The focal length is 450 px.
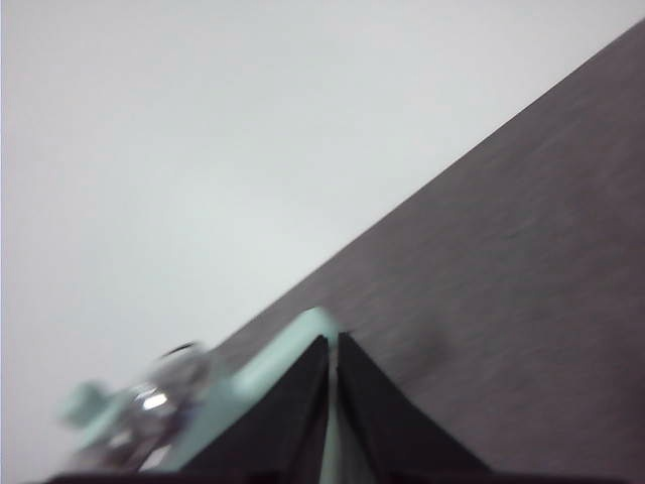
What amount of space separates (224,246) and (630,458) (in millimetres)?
651

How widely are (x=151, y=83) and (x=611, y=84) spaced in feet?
2.052

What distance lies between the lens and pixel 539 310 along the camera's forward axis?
1.131ft

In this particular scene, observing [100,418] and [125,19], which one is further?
[125,19]

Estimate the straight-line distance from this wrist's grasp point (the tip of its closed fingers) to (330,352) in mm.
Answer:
180

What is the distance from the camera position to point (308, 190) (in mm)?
738

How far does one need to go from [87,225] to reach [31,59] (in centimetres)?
26.2

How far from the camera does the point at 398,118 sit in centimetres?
69.6

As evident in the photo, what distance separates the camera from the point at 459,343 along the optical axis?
1.243 feet

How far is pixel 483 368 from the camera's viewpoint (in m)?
0.339

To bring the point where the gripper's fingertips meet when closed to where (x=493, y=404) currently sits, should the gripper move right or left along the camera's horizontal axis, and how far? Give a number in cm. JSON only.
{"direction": "right", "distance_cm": 10.9}

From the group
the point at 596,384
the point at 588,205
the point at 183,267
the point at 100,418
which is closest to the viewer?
the point at 596,384

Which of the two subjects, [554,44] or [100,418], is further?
[554,44]

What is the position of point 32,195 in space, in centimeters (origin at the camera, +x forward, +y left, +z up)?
(74.7, 48.7, 7.4)

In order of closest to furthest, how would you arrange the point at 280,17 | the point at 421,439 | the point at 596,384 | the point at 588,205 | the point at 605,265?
the point at 421,439
the point at 596,384
the point at 605,265
the point at 588,205
the point at 280,17

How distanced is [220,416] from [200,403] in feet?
0.054

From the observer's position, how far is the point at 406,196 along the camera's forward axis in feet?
2.419

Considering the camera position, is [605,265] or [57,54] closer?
[605,265]

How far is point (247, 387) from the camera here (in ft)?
1.027

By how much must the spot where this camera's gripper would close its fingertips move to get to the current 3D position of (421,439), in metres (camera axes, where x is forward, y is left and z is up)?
(-0.050, -0.014, -0.002)

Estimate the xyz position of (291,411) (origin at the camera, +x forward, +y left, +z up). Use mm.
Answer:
(82, 7, -31)

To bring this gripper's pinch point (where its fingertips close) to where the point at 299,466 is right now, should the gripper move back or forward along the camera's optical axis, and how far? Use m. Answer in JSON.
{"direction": "back", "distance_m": 0.043}

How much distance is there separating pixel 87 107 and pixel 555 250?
677 mm

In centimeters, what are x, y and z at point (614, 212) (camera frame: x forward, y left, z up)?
(37.3, -23.1, 2.3)

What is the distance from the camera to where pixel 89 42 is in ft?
2.187

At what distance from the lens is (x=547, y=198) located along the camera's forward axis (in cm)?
45.7

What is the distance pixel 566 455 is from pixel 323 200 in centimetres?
54.7
